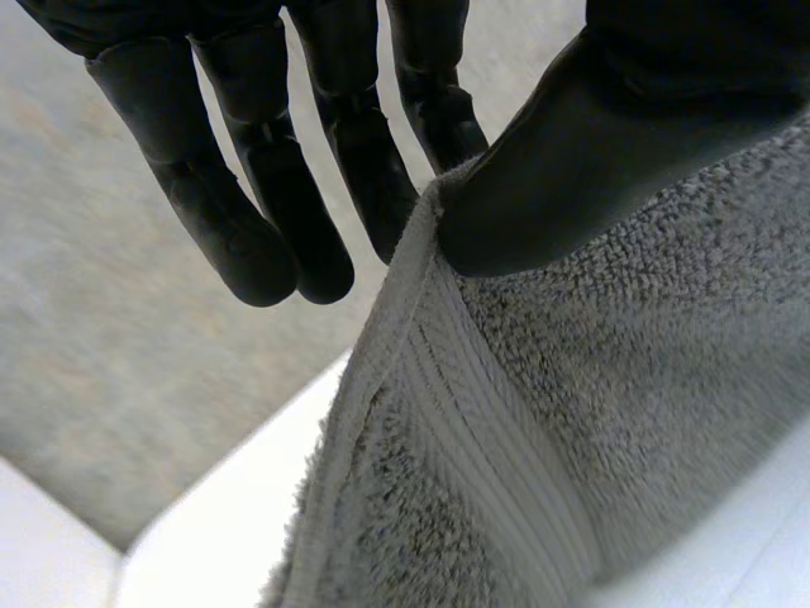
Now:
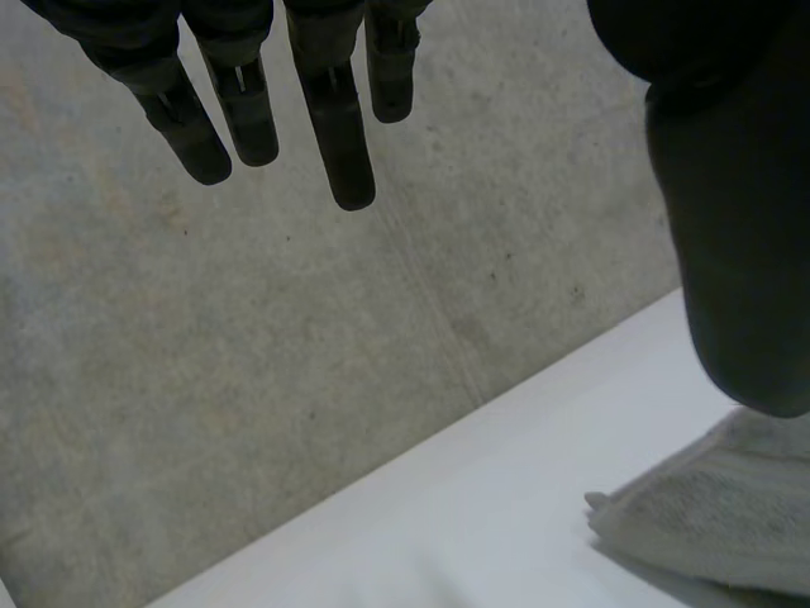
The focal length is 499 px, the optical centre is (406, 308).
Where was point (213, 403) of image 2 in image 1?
[198, 308]
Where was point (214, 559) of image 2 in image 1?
[237, 441]
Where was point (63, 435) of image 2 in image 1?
[60, 365]
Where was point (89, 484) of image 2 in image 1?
[101, 404]
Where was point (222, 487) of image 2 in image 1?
[227, 381]
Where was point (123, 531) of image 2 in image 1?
[147, 436]
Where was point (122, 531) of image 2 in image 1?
[146, 437]
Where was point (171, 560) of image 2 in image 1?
[198, 451]
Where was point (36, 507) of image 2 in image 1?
[57, 433]
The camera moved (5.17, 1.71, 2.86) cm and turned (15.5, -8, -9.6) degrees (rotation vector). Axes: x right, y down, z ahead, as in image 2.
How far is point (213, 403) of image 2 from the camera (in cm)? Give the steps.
In image 1: (198, 308)
Lens distortion: small
With the camera's turn undone = (198, 308) rotated by (-15.5, 8, 9.6) degrees = (263, 414)
Shift in x = 263 - 213 = 50 px
Pixels from centre = 263 - 406 = -143 px
Depth = (focal length × move right - pixels from centre × move ahead) / shift = (499 × 5.17 - (-143) × 2.86) / 50 = (2579.83 - (-408.98)) / 50 = 2988.81 / 50 = 59.8 cm
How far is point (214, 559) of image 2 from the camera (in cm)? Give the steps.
In image 1: (237, 441)
Lens distortion: small
With the camera's turn undone = (237, 441) rotated by (-15.5, 8, 9.6) degrees = (265, 563)
Shift in x = 265 - 214 = 51 px
Pixels from centre = 265 - 406 = -141 px
Depth = (focal length × move right - pixels from centre × move ahead) / shift = (499 × 5.17 - (-141) × 2.86) / 51 = (2579.83 - (-403.26)) / 51 = 2983.09 / 51 = 58.5 cm
